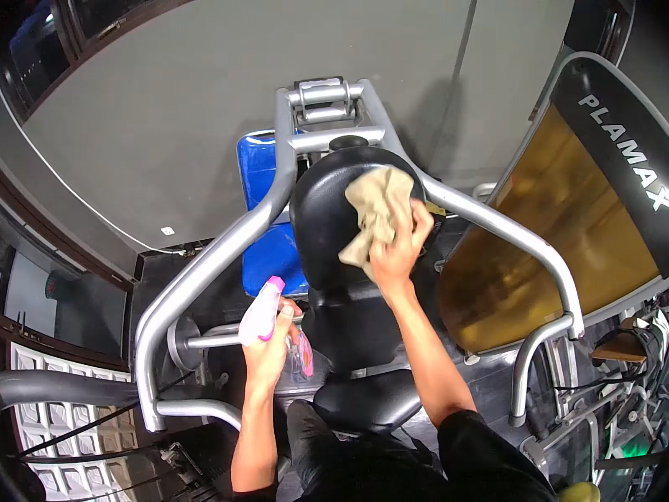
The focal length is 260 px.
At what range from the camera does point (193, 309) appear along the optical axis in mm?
1393

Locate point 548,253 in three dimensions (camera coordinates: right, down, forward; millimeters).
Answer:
(497, 3, 441)

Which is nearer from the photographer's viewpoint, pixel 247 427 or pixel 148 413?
pixel 247 427

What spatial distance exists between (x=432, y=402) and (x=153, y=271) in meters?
1.955

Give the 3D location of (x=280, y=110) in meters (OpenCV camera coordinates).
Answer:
(-0.144, -0.374, 0.600)

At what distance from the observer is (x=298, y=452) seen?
21.52 inches

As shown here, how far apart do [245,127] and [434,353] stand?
1.080 metres

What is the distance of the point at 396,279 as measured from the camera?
0.368 meters

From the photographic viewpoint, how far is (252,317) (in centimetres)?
27.6

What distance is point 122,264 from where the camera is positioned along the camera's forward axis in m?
1.550

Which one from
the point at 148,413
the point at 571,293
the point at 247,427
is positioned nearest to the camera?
the point at 247,427

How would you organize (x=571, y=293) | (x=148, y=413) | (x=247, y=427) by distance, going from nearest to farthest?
(x=247, y=427) → (x=148, y=413) → (x=571, y=293)

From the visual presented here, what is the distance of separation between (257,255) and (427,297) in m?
1.008

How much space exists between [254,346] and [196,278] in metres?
0.241

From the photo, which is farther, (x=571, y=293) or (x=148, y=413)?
(x=571, y=293)

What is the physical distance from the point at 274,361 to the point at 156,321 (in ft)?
1.008

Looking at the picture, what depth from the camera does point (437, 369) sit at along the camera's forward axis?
0.339 metres

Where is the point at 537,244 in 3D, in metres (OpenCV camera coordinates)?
(0.464, -0.018, 0.451)

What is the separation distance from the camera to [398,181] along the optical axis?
31.7 cm

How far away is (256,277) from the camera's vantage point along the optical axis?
118.2cm

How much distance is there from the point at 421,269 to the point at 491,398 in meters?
0.926

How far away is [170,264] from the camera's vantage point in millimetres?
1595

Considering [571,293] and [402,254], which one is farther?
[571,293]
